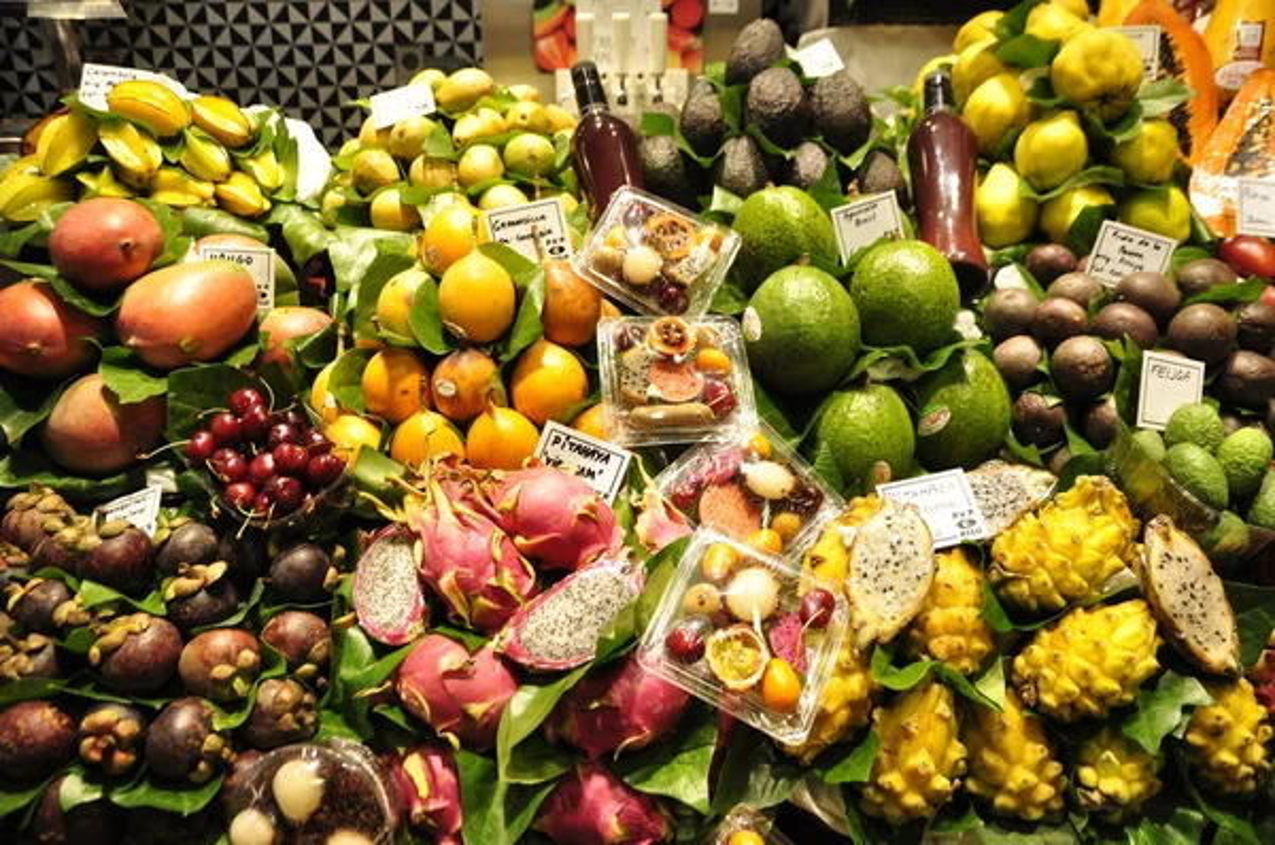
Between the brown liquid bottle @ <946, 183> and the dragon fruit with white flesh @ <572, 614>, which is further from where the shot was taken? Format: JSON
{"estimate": "brown liquid bottle"}

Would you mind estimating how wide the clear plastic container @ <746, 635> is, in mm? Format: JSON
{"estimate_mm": 137}

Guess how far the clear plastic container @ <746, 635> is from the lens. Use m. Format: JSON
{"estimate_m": 0.771}

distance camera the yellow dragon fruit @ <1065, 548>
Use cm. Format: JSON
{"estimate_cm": 82.1}

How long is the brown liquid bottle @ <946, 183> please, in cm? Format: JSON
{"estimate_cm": 24.9}

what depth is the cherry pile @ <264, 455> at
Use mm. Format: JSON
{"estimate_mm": 859}

